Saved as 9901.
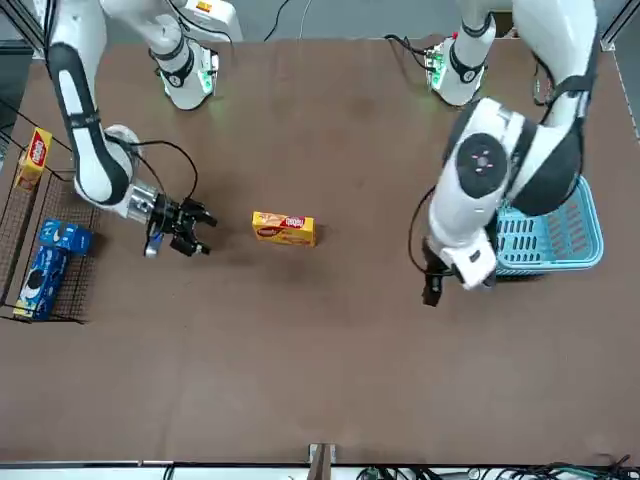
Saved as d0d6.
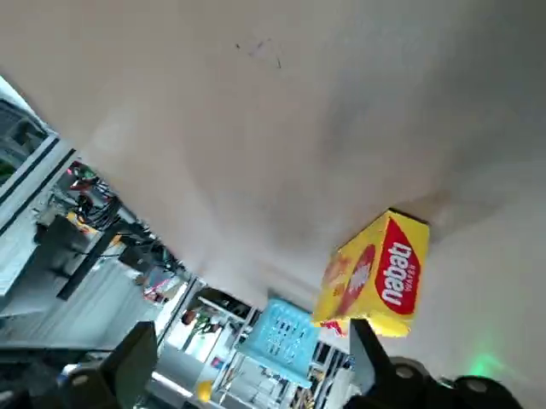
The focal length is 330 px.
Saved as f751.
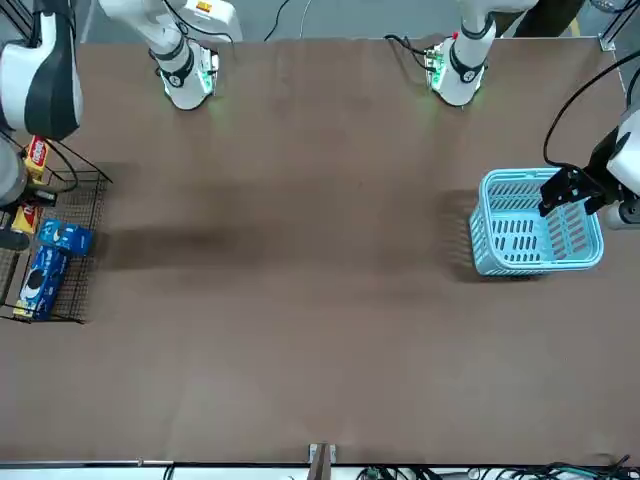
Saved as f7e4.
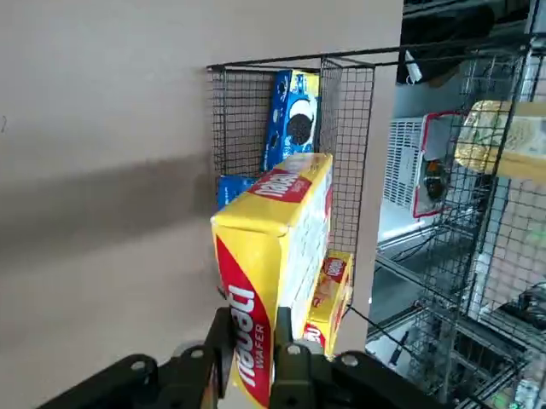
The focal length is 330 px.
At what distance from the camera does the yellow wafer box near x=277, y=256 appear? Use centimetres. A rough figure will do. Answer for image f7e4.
Around 13 cm
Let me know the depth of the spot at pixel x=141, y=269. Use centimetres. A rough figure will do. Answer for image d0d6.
Around 136 cm
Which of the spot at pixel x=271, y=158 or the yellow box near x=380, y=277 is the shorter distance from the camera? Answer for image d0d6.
The yellow box near x=380, y=277
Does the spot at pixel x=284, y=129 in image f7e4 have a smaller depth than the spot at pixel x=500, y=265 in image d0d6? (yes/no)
No
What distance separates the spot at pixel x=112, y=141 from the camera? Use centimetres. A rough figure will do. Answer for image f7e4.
Around 46 cm
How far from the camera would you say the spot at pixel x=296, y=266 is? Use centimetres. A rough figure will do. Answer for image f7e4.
Around 15 cm
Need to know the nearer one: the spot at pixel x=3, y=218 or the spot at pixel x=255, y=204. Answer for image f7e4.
The spot at pixel x=255, y=204
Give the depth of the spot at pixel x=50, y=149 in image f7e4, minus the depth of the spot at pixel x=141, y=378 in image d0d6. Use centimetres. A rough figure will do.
30 cm
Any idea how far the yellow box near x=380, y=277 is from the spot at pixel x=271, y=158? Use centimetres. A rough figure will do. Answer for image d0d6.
Around 14 cm
